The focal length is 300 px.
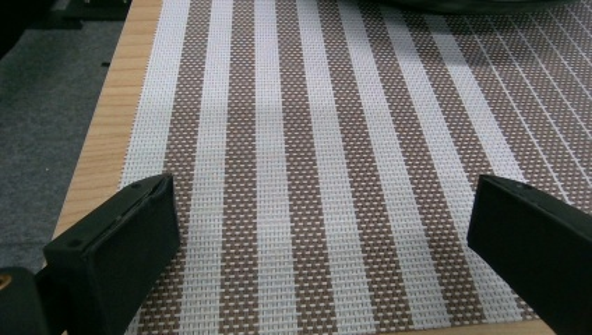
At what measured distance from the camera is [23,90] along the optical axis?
0.991 m

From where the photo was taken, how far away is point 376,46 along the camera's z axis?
0.148 meters

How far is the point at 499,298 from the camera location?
9.3 cm

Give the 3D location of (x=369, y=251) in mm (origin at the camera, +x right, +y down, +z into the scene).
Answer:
(24, 27, 99)

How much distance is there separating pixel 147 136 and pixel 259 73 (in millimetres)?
54

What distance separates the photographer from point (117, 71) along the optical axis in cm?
13.5

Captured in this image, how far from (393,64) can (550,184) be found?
80 millimetres

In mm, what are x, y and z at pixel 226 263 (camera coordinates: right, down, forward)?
(-22, 30, 95)

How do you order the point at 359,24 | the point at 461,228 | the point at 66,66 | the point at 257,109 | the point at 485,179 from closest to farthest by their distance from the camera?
the point at 485,179
the point at 461,228
the point at 257,109
the point at 359,24
the point at 66,66

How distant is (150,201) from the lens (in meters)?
0.071

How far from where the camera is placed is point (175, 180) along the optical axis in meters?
0.109

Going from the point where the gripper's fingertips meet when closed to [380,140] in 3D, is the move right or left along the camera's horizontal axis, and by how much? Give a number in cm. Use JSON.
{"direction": "right", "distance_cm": 2.4}

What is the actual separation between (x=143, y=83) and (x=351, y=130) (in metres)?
0.092

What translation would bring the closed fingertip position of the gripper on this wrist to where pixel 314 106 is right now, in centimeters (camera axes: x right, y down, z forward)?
(-0.2, -3.3, 1.4)

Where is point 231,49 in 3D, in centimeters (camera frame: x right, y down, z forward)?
(-3.1, -5.6, 14.3)

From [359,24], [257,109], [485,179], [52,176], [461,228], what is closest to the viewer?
[485,179]

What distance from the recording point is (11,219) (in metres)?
0.777

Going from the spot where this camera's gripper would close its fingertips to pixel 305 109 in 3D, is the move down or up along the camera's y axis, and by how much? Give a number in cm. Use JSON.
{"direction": "up", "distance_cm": 3.2}

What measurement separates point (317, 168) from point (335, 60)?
0.059 m

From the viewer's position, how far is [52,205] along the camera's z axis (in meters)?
0.798

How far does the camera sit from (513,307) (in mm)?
91

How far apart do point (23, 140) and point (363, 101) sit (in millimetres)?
1141

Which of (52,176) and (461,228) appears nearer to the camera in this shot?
(461,228)

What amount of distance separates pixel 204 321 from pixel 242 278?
1.6 centimetres

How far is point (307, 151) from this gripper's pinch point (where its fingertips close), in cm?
1.5

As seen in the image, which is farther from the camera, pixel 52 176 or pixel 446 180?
pixel 52 176

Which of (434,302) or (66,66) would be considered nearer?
(434,302)
